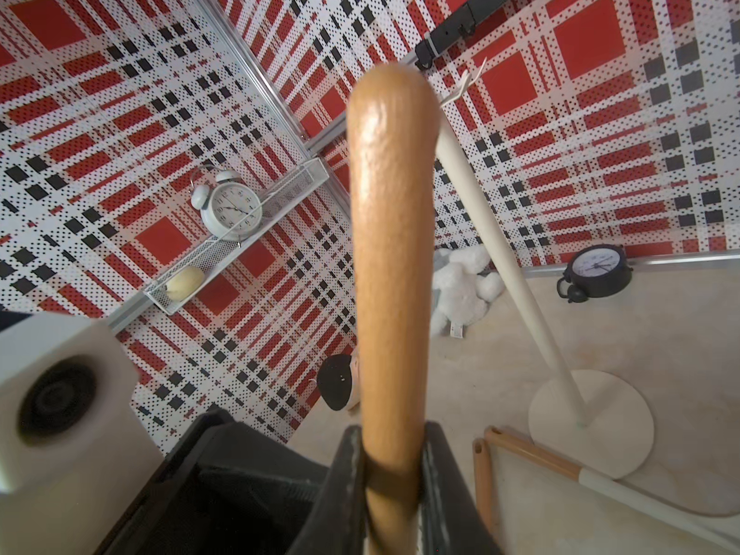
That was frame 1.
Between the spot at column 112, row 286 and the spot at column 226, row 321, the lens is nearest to the spot at column 112, row 286.
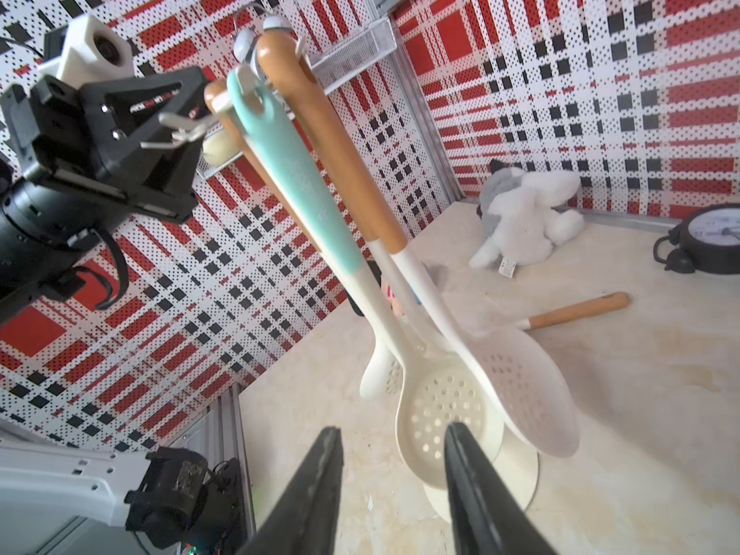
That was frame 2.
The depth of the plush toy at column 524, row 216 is 48.9 cm.
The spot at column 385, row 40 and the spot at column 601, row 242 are 54.3 cm apart.
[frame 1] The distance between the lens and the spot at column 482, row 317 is 64.3 cm.
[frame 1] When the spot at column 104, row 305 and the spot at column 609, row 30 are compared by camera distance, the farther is the spot at column 104, row 305.
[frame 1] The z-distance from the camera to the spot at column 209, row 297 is 71.8 cm.
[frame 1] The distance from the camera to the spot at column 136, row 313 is 62.5 cm.
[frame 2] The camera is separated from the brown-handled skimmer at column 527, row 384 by 25.3 cm.
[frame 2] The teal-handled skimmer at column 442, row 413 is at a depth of 26.8 cm.
